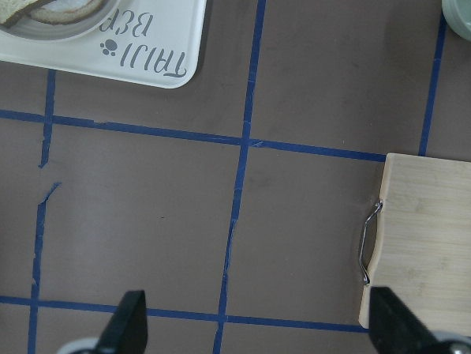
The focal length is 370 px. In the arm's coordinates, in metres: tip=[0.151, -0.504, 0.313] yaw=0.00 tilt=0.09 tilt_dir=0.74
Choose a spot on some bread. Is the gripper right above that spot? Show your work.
Bread: at (72, 8)
Spot straight below the gripper: (221, 197)
Gap right in the image ~ -0.169 m
Gap up in the image ~ 0.231 m
Image right, in the arm's axes = (cos(yaw), sin(yaw)) = (cos(0.00), sin(0.00)) = (1.000, 0.000)
Image up, in the arm's axes = (-sin(yaw), cos(yaw)) = (0.000, 1.000)
Move = gap right * image right + gap up * image up = -0.169 * (1.000, 0.000) + 0.231 * (0.000, 1.000) = (-0.169, 0.231) m
Target = tip + move = (0.151, -0.504) + (-0.169, 0.231) = (-0.018, -0.273) m
Length of the move = sqrt((-0.169)**2 + 0.231**2) = 0.286 m
Lined up (within 0.02 m)? 0.286 >= 0.02, so no
